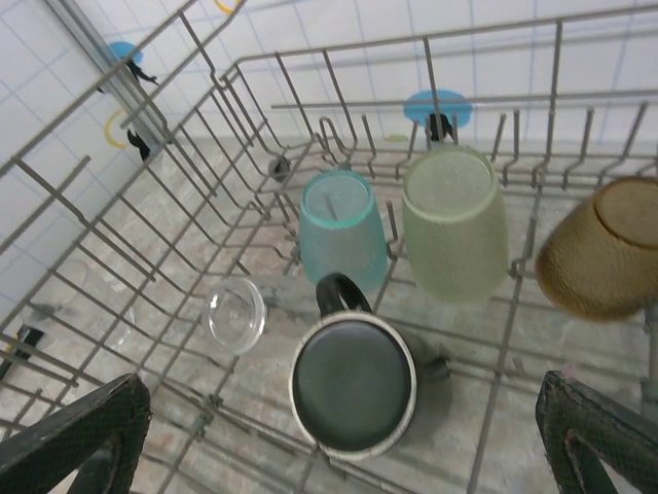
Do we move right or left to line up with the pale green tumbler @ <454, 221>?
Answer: For the pale green tumbler @ <454, 221>, it's right.
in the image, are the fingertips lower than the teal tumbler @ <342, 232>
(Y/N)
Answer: Y.
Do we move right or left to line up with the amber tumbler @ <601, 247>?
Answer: For the amber tumbler @ <601, 247>, it's right.
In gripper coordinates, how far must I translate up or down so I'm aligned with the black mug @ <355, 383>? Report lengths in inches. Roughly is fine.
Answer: The gripper should go 4 in down.
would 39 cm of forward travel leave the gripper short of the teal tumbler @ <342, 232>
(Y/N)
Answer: N
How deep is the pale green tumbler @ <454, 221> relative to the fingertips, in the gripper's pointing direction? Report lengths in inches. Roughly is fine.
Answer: Something like 6 in.
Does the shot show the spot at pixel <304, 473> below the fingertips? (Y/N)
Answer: Y.
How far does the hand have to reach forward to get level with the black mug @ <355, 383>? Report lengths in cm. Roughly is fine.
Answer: Approx. 10 cm.
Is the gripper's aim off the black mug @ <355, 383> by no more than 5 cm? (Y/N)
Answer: N
